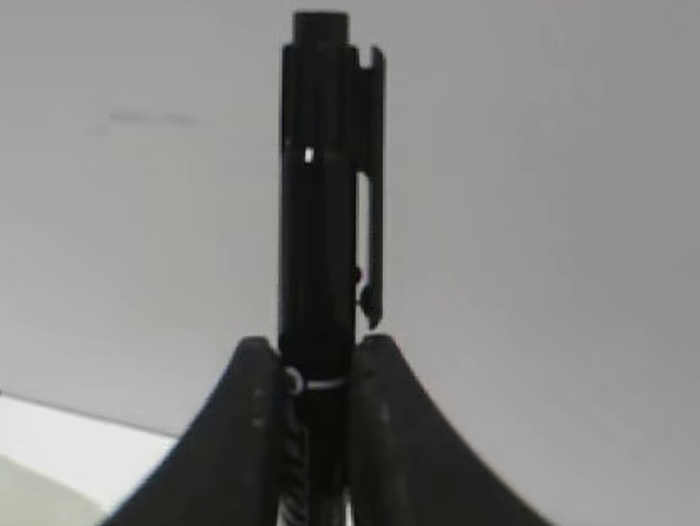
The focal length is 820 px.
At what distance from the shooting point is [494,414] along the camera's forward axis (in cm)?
35.7

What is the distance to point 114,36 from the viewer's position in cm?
31.3

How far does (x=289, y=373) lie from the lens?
0.113 metres

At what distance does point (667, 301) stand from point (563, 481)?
0.105m

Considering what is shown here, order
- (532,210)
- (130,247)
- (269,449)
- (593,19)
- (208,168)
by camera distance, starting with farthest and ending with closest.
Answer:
(130,247) → (208,168) → (532,210) → (593,19) → (269,449)

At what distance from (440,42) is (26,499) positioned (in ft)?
0.822

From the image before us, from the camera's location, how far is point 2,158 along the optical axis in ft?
1.217

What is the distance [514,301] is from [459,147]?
6.8 centimetres

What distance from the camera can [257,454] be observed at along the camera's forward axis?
0.088m

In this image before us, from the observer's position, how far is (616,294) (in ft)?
1.001

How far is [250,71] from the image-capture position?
30.3 centimetres

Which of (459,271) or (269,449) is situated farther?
(459,271)

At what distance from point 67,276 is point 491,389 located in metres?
0.209

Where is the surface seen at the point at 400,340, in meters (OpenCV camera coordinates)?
(0.021, 0.033, 0.352)

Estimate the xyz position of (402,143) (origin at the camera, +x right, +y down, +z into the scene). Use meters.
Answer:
(0.019, -0.044, 0.300)

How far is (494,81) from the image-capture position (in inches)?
10.81

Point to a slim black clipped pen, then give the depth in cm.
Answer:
(328,184), 11.1 cm

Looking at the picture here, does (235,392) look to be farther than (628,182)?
No
